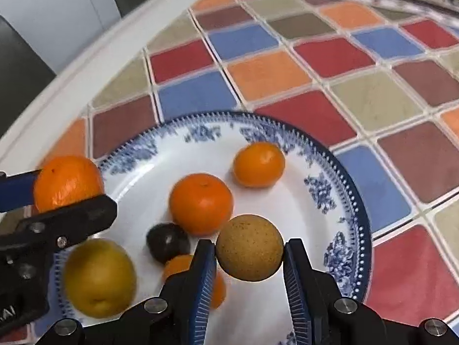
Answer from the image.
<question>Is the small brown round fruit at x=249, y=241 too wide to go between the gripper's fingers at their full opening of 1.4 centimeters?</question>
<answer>Yes.</answer>
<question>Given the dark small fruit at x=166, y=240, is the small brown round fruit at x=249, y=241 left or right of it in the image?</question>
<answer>Right.</answer>
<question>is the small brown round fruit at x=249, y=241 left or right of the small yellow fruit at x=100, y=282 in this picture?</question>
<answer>Right.</answer>
